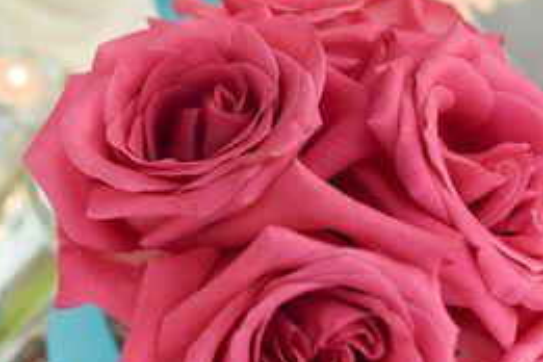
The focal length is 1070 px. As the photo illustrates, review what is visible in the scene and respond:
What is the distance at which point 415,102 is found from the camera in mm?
355

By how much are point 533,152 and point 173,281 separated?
5.2 inches

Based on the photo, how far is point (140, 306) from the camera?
13.4 inches

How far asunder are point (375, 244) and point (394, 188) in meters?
0.03

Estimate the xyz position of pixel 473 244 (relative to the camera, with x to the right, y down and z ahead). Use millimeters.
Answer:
(62, 20, 341)

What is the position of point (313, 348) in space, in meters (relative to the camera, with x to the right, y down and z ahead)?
(0.01, 0.05, 0.33)

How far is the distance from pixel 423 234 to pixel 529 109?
0.07 meters

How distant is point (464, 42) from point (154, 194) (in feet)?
0.42

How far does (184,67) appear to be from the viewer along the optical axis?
36cm

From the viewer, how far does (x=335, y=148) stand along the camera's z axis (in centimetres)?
36

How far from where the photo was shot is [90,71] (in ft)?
1.19

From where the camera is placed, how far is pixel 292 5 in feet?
1.38

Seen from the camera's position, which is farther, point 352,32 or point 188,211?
point 352,32

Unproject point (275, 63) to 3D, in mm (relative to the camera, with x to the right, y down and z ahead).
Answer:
(1, -39, 351)

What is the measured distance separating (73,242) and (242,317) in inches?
2.7

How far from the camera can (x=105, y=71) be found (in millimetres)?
357

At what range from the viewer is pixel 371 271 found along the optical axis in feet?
1.06

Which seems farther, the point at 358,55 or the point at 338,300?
the point at 358,55

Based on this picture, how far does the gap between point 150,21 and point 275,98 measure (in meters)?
0.07

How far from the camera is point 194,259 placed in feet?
1.14
